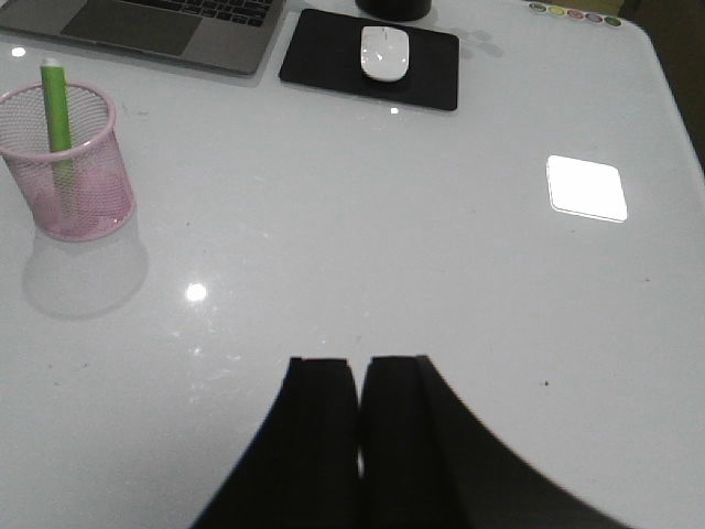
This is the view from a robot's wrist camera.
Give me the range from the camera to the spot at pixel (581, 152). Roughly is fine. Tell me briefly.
From where the picture was taken, the spot at pixel (581, 152) is about 60 cm away.
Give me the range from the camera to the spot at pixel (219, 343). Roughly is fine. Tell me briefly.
From where the picture was taken, the spot at pixel (219, 343) is about 41 cm away.
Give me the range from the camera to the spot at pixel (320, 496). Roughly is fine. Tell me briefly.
From where the picture was taken, the spot at pixel (320, 496) is about 7 cm away.
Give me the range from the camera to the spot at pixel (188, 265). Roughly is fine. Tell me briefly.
From where the picture was taken, the spot at pixel (188, 265) is about 45 cm away.
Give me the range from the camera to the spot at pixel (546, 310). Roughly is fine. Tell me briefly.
From where the picture was taken, the spot at pixel (546, 310) is about 47 cm away.
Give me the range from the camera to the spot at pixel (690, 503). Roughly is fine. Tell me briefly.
From where the picture was taken, the spot at pixel (690, 503) is about 38 cm away.
